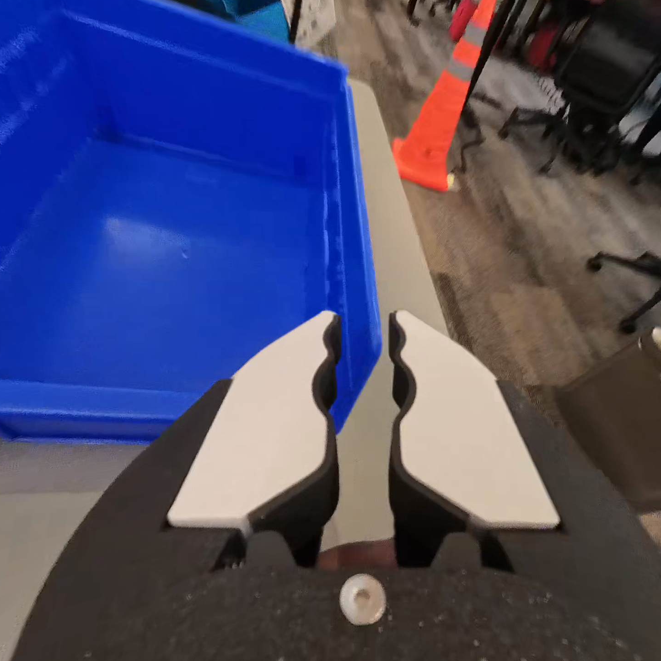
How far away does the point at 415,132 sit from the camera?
1.724 meters

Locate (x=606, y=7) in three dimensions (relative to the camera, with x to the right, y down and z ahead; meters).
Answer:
(1.385, -1.605, 1.760)

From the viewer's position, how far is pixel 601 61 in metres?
1.932

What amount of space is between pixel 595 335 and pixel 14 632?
179.7 centimetres

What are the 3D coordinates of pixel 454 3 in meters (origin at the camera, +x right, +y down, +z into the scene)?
(1.374, -3.500, 3.977)

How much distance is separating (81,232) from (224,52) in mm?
175

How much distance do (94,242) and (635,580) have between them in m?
0.320

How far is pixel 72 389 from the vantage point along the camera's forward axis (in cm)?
15.4

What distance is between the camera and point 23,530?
0.174m

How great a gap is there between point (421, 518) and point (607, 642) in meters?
0.032

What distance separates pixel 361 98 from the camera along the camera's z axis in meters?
0.534

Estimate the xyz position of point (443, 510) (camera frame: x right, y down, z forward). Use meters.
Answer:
(0.021, 0.032, 0.062)

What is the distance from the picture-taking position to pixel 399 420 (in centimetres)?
8.1

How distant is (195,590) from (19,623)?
16.8 cm

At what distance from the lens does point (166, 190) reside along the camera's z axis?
32.3cm

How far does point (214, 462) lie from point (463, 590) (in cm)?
4.9

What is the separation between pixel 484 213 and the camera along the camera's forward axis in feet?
5.894

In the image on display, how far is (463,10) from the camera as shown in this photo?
10.989ft
